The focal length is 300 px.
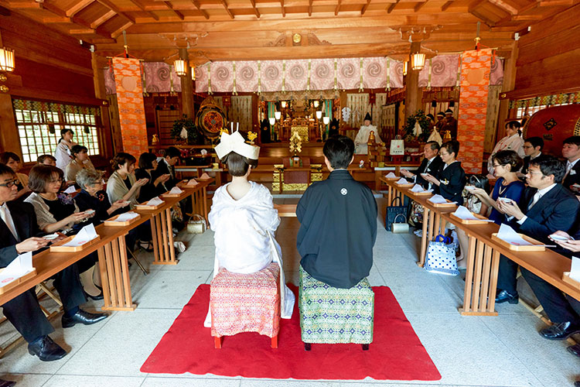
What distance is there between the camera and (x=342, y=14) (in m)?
6.89

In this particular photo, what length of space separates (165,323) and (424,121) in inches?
263

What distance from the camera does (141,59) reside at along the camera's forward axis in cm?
746

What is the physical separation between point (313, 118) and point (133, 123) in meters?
9.57

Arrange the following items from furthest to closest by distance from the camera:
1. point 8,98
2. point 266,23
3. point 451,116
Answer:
point 451,116 > point 266,23 > point 8,98

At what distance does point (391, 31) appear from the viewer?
7.10m

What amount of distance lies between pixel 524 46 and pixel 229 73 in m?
7.15

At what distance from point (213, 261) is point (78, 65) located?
6776mm

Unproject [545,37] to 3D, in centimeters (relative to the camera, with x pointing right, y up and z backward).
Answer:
(560, 342, -667)

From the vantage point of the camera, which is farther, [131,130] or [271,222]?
[131,130]

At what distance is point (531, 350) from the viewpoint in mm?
2254

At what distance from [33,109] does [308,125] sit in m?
10.7

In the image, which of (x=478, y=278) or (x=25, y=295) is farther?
(x=478, y=278)

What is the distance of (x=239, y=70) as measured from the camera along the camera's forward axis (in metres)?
7.47

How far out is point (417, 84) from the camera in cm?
734

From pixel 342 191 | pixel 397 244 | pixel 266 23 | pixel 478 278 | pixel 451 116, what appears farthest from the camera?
pixel 451 116

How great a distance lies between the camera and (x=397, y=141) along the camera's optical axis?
6699 mm

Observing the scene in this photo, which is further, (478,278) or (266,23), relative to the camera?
(266,23)

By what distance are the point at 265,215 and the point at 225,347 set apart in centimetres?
106

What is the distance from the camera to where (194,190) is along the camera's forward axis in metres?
4.66

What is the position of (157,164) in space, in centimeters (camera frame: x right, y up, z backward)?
(-216, 47, -496)

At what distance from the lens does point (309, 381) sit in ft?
6.55

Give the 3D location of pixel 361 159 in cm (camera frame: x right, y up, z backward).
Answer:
(186, 90, -793)
